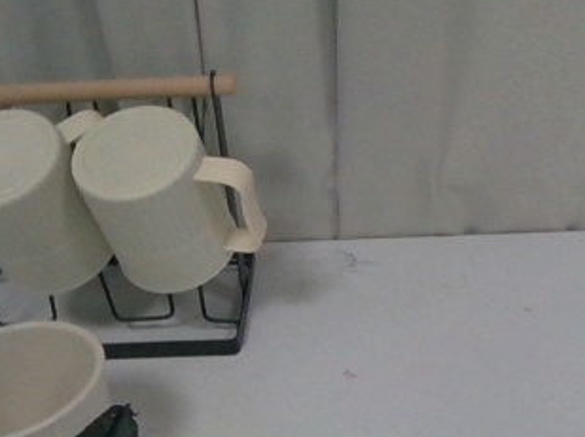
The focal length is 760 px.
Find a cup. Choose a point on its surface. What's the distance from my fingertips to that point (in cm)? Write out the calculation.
Where the fingertips would meet: at (417, 409), depth ≈ 10.0 cm
Cup: at (150, 182), depth ≈ 42.4 cm
Ahead = object depth − fingertip depth = 42.4 − 10.0 = 32.4 cm
Right of the fingertips ≈ -12.5 cm
Down from the fingertips ≈ -5.5 cm
Total distance = √(ahead² + right² + down²) = √(32.4² + (-12.5)² + (-5.5)²) = 35.2 cm
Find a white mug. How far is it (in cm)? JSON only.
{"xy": [6, 396], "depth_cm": 41.3}
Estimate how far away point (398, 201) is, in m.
0.626
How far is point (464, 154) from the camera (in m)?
0.595
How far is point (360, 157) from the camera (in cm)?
59.2
